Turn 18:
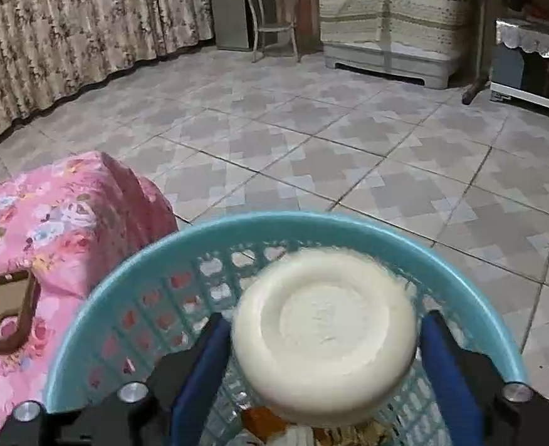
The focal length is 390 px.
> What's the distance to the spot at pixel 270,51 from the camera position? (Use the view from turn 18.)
It's roughly 97.2 inches from the lens.
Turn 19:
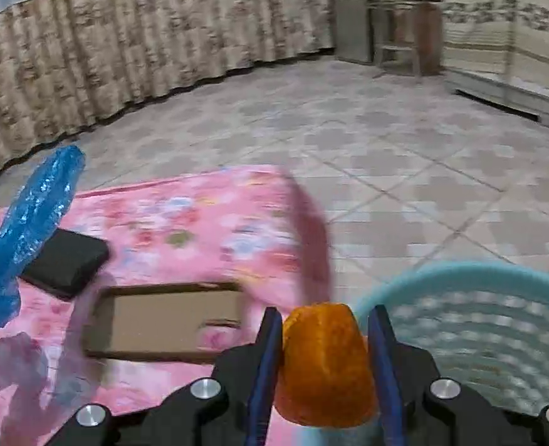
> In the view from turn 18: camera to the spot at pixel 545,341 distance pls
I'd say 25.1 inches.
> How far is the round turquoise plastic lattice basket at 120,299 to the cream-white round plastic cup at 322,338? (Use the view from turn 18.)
Best guess: 6.4 inches.
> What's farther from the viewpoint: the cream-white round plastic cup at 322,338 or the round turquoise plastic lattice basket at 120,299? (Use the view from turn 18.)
That's the round turquoise plastic lattice basket.
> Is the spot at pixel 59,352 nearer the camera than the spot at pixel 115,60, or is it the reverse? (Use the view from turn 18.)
Should be the spot at pixel 59,352.
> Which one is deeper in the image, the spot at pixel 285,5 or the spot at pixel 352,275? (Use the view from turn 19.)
That would be the spot at pixel 285,5.
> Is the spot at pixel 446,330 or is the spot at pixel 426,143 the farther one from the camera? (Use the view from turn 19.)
The spot at pixel 426,143 is further.
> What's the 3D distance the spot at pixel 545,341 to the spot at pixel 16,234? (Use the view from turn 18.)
I get 35.8 inches.
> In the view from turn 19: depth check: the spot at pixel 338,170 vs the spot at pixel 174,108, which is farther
It would be the spot at pixel 174,108.
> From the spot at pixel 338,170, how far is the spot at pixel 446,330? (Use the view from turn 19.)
Just about 44.9 inches.
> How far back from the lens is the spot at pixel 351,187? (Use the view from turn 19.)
Roughly 51.3 inches from the viewpoint.
